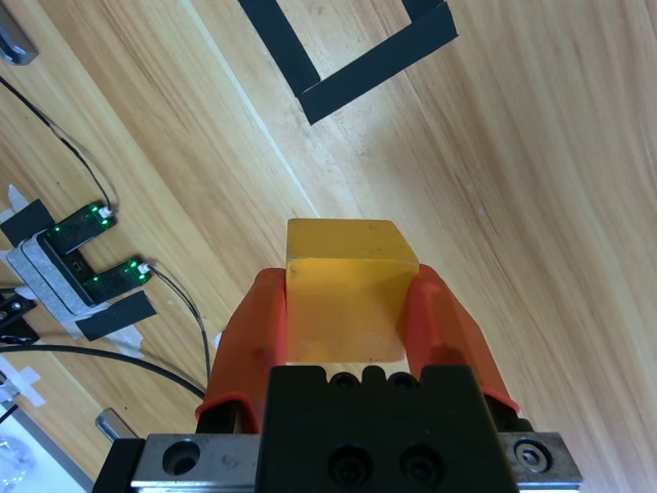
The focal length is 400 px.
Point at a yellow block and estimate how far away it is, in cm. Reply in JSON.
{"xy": [352, 267], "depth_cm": 12.5}
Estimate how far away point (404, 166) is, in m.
0.27
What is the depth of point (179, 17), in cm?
25.3
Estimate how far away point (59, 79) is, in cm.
28.3
